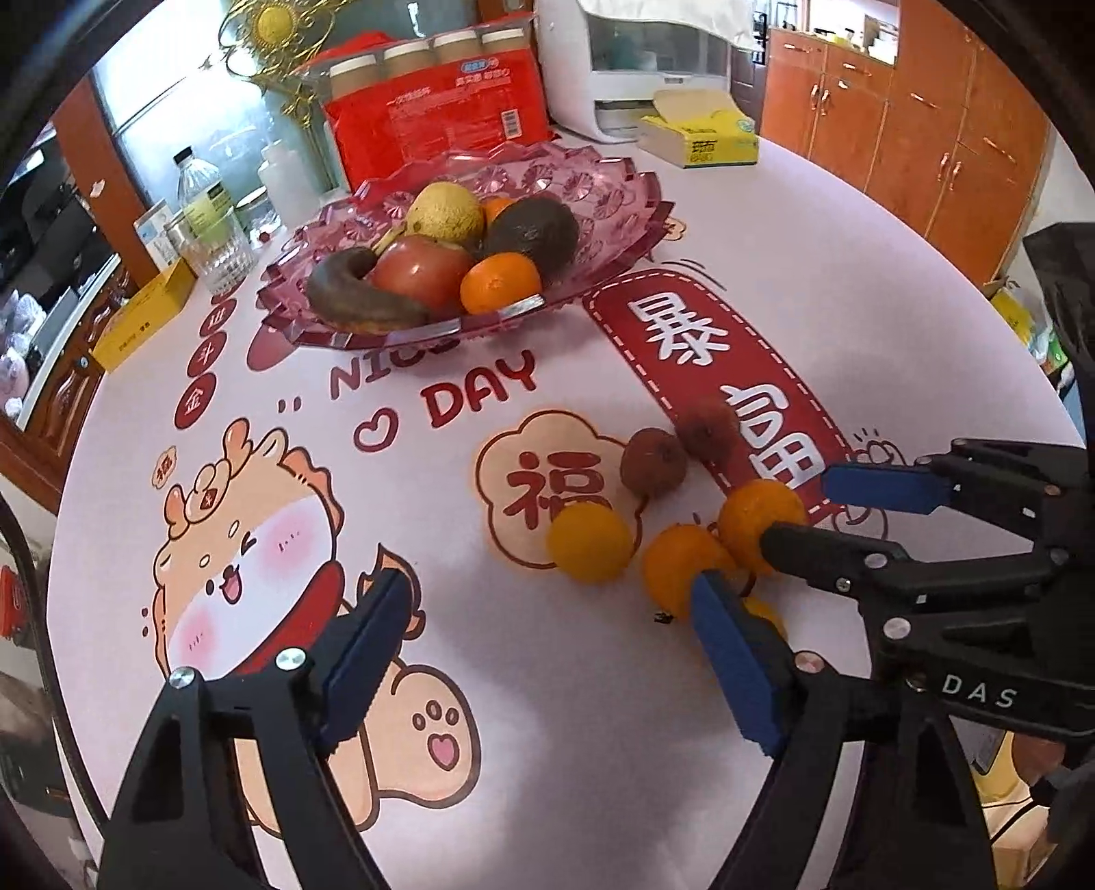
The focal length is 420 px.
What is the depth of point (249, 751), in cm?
13.9
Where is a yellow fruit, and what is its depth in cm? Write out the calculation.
Location: (587, 536)
Opposite edges: (554, 521), (627, 565)
Span in the image = √((627 - 554)² + (565 - 521)²) = 85 px
Actual span ≈ 3.4 cm
Distance = focal length · actual span / span in the image = 420 · 3.4 / 85 = 16.8 cm
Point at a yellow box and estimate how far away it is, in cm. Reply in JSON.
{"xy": [697, 128], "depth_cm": 36.2}
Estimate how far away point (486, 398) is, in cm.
23.4
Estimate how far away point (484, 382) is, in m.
0.24
